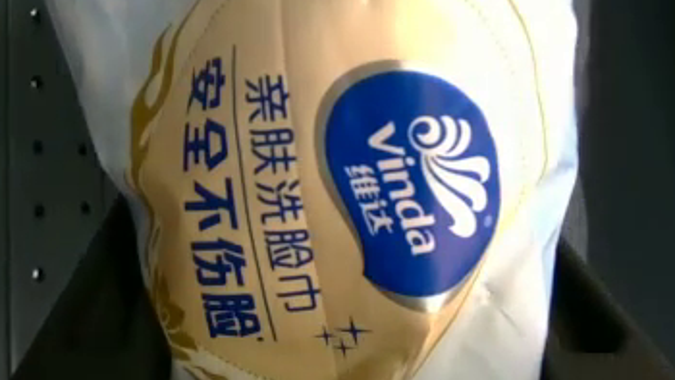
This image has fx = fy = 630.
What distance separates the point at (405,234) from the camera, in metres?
The depth is 0.08m.
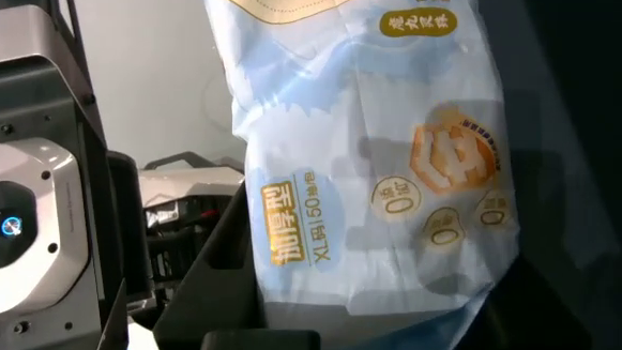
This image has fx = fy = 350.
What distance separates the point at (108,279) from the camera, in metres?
The depth is 0.29m.
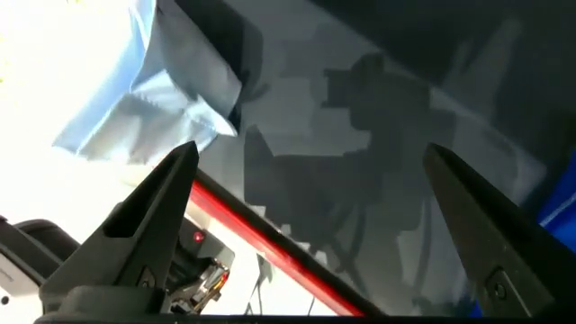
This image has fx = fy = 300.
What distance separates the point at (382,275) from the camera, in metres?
The depth is 0.19m.
